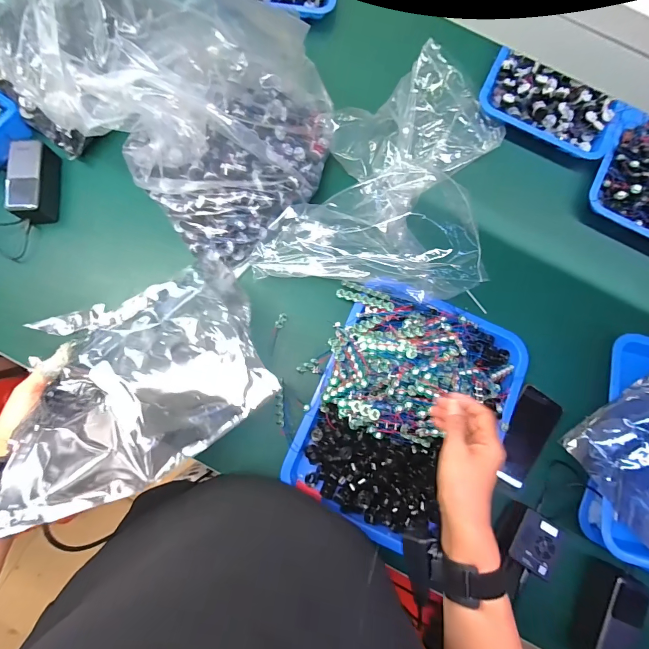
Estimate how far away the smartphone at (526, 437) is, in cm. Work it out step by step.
Edges: (545, 395), (502, 481)
Actual size parallel to the image plane ≈ 16.3 cm
Apparent size = sqrt((545 - 502)^2 + (481 - 395)^2) = 96 px
Focal length ≈ 340 px
Distance = focal length * actual size / apparent size = 340 * 16.3 / 96 = 57.7 cm
